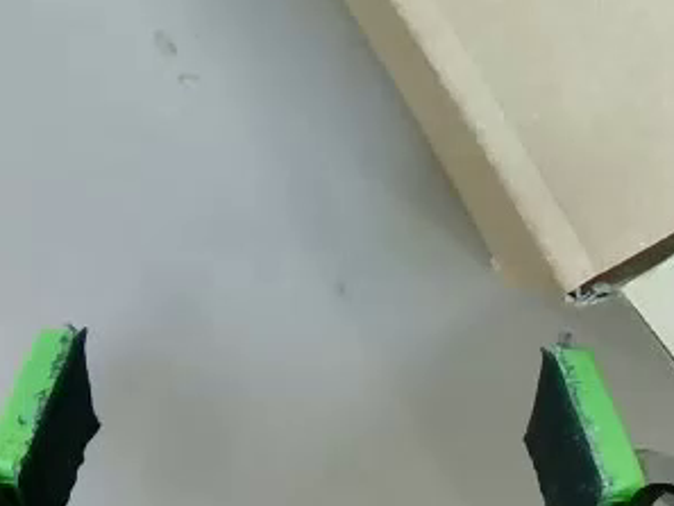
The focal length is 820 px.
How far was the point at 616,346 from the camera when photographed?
238 millimetres

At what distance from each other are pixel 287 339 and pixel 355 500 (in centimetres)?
5.4

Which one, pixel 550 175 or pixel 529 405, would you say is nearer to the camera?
pixel 550 175

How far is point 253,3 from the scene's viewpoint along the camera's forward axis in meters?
0.24

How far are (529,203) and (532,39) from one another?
27 millimetres

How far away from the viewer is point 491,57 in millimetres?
131

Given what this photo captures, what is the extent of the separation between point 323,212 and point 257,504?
0.09 metres

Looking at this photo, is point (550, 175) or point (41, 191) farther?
point (41, 191)

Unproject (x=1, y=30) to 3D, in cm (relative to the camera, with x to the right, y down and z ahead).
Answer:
(-10.9, -7.1, 24.4)

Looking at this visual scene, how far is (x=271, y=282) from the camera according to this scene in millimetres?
242

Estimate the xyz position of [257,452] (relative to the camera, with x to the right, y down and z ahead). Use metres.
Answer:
(-0.023, 0.061, 0.243)

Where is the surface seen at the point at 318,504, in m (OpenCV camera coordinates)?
(-0.004, 0.077, 0.243)

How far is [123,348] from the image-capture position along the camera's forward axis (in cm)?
24.5

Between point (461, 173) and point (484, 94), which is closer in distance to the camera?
point (484, 94)

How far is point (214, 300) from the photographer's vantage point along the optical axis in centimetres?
24.3

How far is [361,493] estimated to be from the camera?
242mm

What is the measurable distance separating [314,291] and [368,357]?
2.5cm

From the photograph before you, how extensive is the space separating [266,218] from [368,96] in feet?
0.15

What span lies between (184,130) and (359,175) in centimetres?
5.4

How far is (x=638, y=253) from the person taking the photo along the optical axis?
0.420 ft

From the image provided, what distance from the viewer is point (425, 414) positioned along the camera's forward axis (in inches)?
9.48
